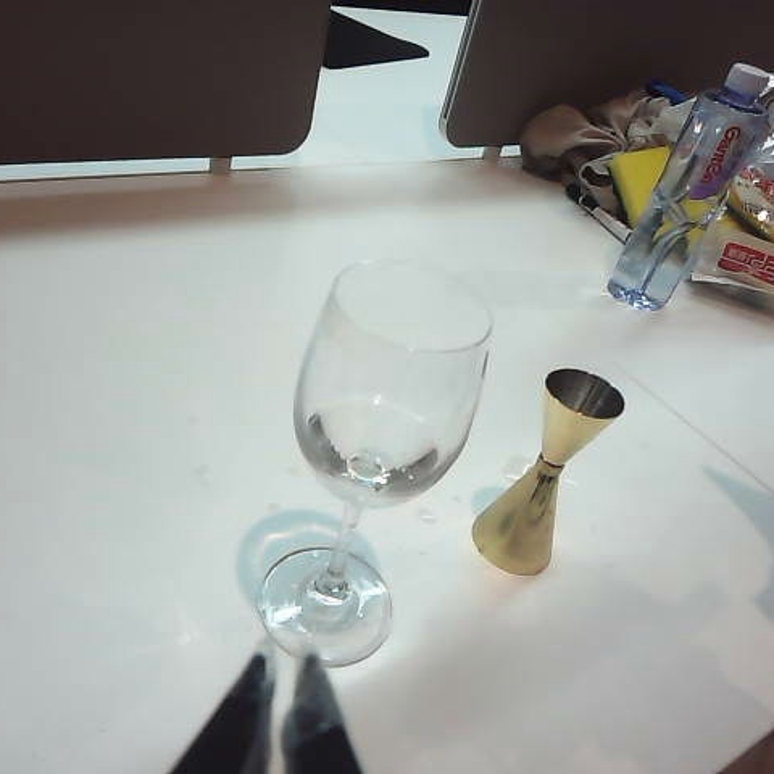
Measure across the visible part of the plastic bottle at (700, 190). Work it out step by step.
Real span ≈ 6.0 cm
Opposite edges: (663, 172), (722, 201)
Span in the image = √((722 − 663)² + (201 − 172)²) = 66 px
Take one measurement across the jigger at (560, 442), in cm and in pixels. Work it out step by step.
Real span ≈ 13.3 cm
Opposite edges: (500, 566), (594, 375)
Span in the image = √((594 − 500)² + (566 − 375)²) = 213 px
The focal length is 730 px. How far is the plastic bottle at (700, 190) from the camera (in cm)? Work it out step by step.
Distance = focal length × real span / span in the image = 730 × 6.0 / 66 = 66.4 cm
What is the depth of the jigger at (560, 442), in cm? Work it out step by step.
Distance = focal length × real span / span in the image = 730 × 13.3 / 213 = 45.6 cm
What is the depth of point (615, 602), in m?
0.45
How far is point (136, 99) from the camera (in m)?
0.69
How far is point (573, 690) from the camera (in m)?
0.40
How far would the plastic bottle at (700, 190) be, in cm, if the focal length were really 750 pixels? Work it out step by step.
Distance = focal length × real span / span in the image = 750 × 6.0 / 66 = 68.2 cm
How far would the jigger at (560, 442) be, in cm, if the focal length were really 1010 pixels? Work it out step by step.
Distance = focal length × real span / span in the image = 1010 × 13.3 / 213 = 63.1 cm
